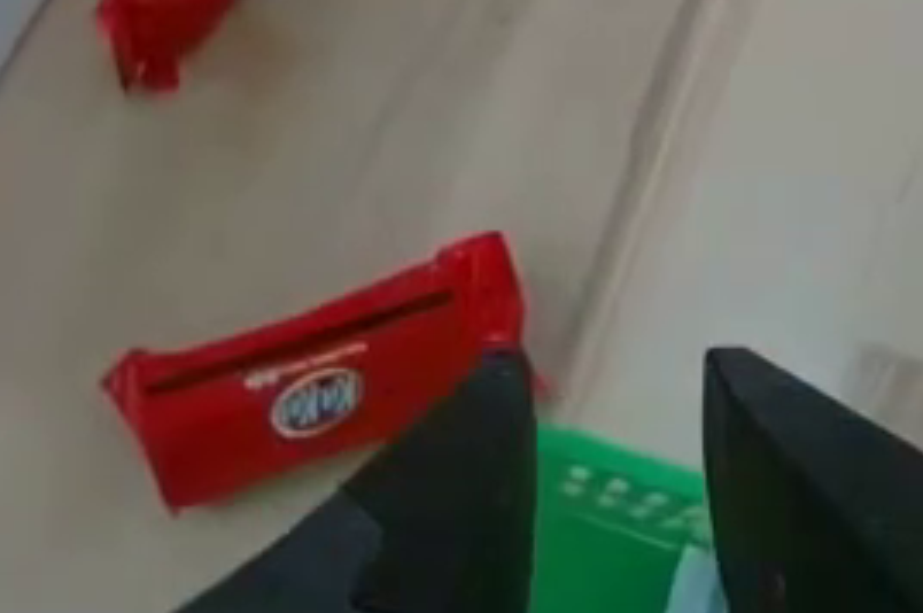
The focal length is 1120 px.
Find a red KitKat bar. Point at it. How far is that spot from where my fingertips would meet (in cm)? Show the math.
Where the fingertips would meet: pixel (623, 395), depth ≈ 11.0 cm
Red KitKat bar: pixel (246, 408), depth ≈ 22.5 cm
Forward = object depth - fingertip depth = 22.5 - 11.0 = 11.5 cm
Right of the fingertips ≈ -6.5 cm
Down from the fingertips ≈ 2.3 cm
Distance = sqrt(forward^2 + right^2 + down^2) = sqrt(11.5^2 + (-6.5)^2 + 2.3^2) = 13.4 cm
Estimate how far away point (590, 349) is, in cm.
24.4
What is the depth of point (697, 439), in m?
0.239
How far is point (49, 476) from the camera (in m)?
0.240
